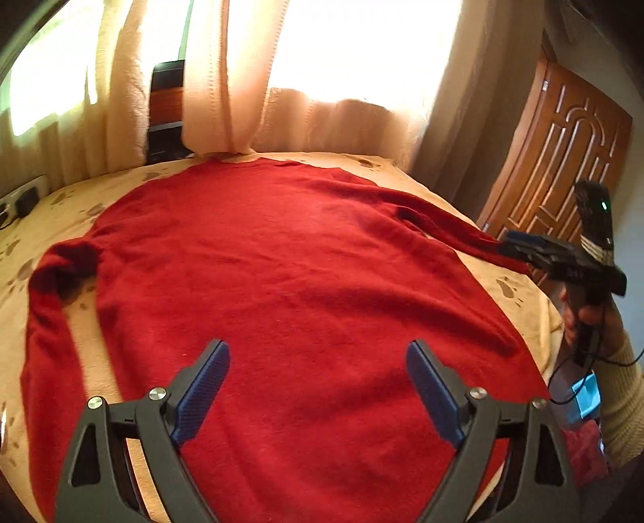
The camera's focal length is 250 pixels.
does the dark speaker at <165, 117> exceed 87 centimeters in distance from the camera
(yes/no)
no
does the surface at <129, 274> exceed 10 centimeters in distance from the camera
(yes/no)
yes
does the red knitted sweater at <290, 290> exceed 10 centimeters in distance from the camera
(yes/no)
yes
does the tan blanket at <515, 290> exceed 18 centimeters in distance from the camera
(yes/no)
yes
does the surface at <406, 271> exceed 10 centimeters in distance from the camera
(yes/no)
yes
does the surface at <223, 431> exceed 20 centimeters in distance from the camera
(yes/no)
no
